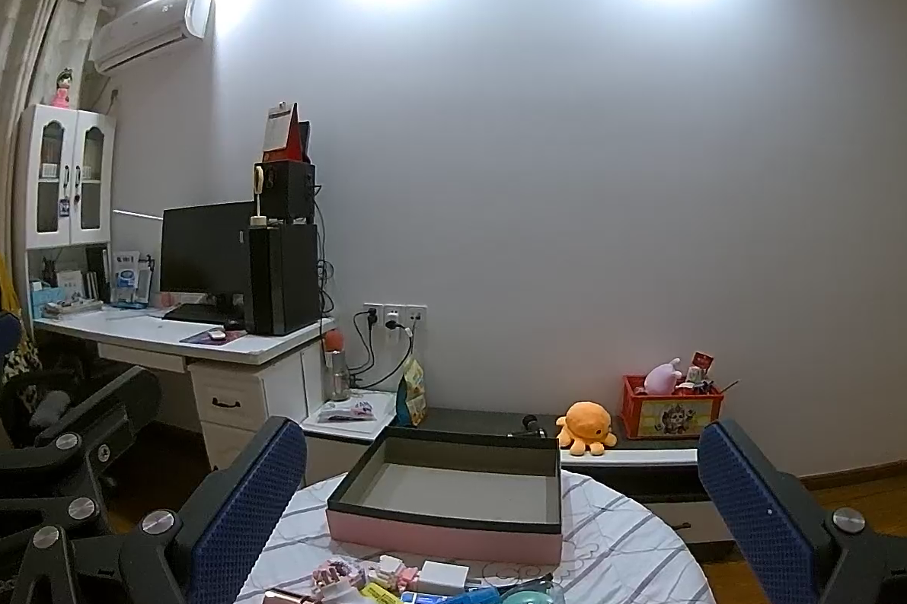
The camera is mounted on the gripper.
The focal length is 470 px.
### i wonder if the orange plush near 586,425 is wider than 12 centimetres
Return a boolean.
true

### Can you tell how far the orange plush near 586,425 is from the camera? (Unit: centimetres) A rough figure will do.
138 centimetres

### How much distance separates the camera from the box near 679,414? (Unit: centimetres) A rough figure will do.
143 centimetres

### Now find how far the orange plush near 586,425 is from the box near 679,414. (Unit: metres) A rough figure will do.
0.33 metres

